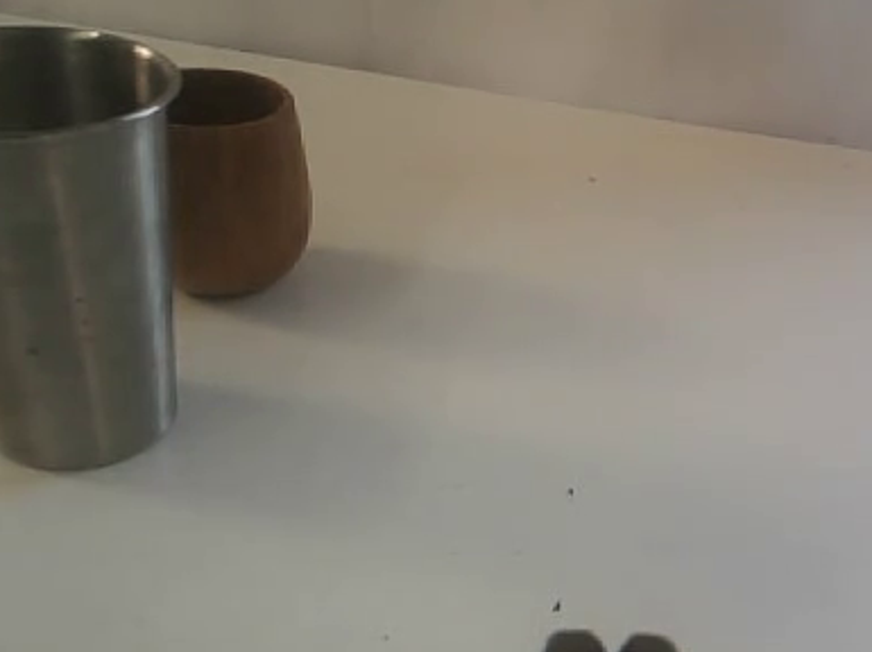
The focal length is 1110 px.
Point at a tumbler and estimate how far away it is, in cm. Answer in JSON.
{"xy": [48, 252], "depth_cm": 30.9}
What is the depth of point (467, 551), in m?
0.352
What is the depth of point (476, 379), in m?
0.433
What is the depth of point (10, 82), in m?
0.345
